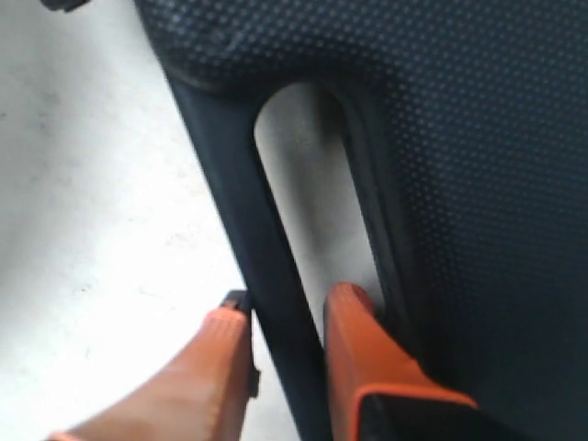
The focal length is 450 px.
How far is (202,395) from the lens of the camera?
0.231 ft

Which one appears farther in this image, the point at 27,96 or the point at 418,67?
the point at 27,96

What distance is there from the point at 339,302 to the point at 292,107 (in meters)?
0.06

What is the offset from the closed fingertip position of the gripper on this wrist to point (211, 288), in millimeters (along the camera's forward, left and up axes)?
(34, 27, 3)

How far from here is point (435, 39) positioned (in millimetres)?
88

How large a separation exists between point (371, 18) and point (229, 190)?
0.144 feet

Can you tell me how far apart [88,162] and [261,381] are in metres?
0.10

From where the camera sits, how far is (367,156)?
0.10 m

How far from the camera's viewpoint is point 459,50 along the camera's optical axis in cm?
9.0

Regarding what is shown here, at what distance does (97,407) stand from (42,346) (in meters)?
0.03

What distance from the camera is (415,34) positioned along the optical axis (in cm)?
8.7

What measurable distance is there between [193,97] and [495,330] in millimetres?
92

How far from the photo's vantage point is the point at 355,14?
0.08 m

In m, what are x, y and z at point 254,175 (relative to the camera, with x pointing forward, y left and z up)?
(0.097, 0.008, 0.006)

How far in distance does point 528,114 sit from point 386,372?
0.06 meters

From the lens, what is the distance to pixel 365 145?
10.2 cm

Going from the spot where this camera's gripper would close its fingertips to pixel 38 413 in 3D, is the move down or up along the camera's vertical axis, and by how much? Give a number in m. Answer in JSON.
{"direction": "down", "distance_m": 0.044}

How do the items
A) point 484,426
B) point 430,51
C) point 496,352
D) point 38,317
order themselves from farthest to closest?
point 38,317 → point 496,352 → point 430,51 → point 484,426

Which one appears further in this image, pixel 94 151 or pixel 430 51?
pixel 94 151

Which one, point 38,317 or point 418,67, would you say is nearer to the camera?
point 418,67

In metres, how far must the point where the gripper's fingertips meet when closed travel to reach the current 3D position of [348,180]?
0.05

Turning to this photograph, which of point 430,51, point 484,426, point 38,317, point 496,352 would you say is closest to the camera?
point 484,426

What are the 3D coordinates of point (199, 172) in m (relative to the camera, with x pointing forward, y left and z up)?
(0.141, 0.029, 0.010)

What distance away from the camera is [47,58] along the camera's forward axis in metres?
0.13

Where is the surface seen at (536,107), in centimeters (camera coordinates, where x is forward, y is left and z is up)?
(9.8, -5.2, 2.0)

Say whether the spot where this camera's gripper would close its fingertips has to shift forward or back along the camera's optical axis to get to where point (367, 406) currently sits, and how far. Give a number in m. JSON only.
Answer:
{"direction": "back", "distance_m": 0.046}

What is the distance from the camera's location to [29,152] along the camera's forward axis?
13.5cm
